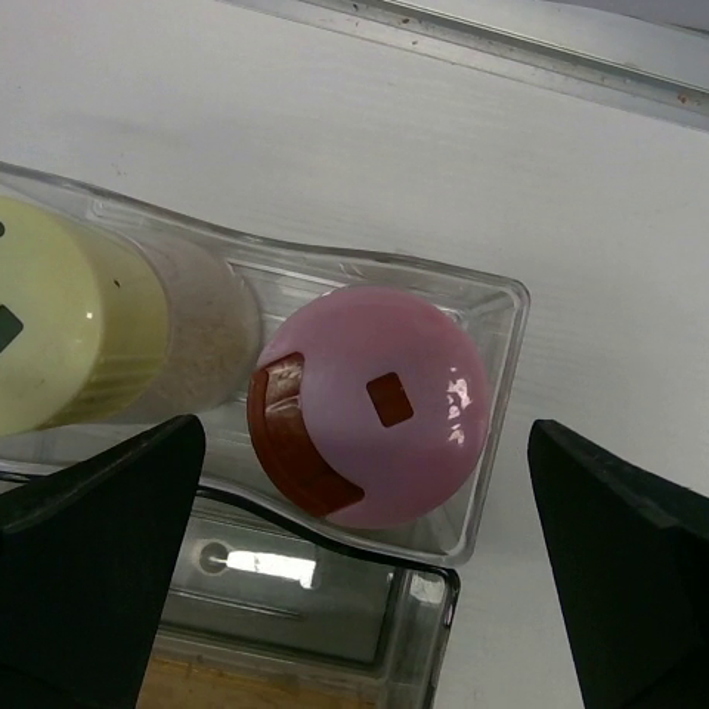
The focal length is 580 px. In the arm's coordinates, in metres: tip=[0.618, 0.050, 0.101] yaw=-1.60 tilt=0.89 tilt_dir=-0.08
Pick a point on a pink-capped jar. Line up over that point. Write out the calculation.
Pink-capped jar: pixel (371, 405)
Spot straight below the gripper: (365, 429)
Offset right in the image ≈ 0.000 m
Offset up in the image ≈ 0.009 m
Image right, in the arm's axes = (cos(yaw), sin(yaw)) = (cos(-1.60), sin(-1.60)) = (-0.029, -1.000)
Image up, in the arm's axes = (-sin(yaw), cos(yaw)) = (1.000, -0.029)
Move = offset right * image right + offset up * image up = 0.000 * (-0.029, -1.000) + 0.009 * (1.000, -0.029) = (0.009, 0.000) m
Goal = tip + move = (0.618, 0.050) + (0.009, 0.000) = (0.627, 0.050) m
Distance to move = sqrt(0.009^2 + 0.000^2) = 0.009 m
Lined up before the move (within 0.02 m)? 0.009 < 0.02, so yes
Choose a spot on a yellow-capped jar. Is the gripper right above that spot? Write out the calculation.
Yellow-capped jar: pixel (9, 333)
Spot straight below the gripper: (365, 429)
Offset right in the image ≈ -0.068 m
Offset up in the image ≈ 0.022 m
Image right, in the arm's axes = (cos(yaw), sin(yaw)) = (cos(-1.60), sin(-1.60)) = (-0.029, -1.000)
Image up, in the arm's axes = (-sin(yaw), cos(yaw)) = (1.000, -0.029)
Move = offset right * image right + offset up * image up = -0.068 * (-0.029, -1.000) + 0.022 * (1.000, -0.029) = (0.024, 0.067) m
Goal = tip + move = (0.618, 0.050) + (0.024, 0.067) = (0.642, 0.117) m
Distance to move = sqrt(0.024^2 + 0.067^2) = 0.071 m
Lined up (within 0.02 m)? 0.071 >= 0.02, so no
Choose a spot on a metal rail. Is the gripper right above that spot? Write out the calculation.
Metal rail: pixel (585, 58)
Spot straight below the gripper: (365, 429)
Offset right in the image ≈ 0.090 m
Offset up in the image ≈ 0.140 m
Image right, in the arm's axes = (cos(yaw), sin(yaw)) = (cos(-1.60), sin(-1.60)) = (-0.029, -1.000)
Image up, in the arm's axes = (-sin(yaw), cos(yaw)) = (1.000, -0.029)
Move = offset right * image right + offset up * image up = 0.090 * (-0.029, -1.000) + 0.140 * (1.000, -0.029) = (0.137, -0.094) m
Goal = tip + move = (0.618, 0.050) + (0.137, -0.094) = (0.755, -0.044) m
Distance to move = sqrt(0.137^2 + (-0.094)^2) = 0.166 m
Lined up (within 0.02 m)? 0.166 >= 0.02, so no
